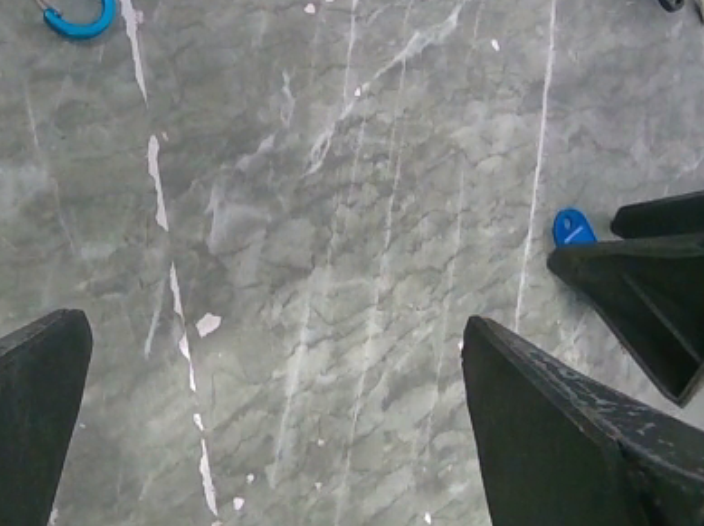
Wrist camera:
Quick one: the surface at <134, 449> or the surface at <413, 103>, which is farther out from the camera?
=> The farther one is the surface at <413, 103>.
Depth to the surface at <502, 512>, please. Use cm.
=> It's about 12.3 cm away.
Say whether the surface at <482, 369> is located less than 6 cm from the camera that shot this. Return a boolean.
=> False
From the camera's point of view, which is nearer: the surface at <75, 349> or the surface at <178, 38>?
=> The surface at <75, 349> is in front.
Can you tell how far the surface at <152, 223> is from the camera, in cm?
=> The depth is 22.2 cm.
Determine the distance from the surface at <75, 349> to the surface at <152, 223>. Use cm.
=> Roughly 8.7 cm.
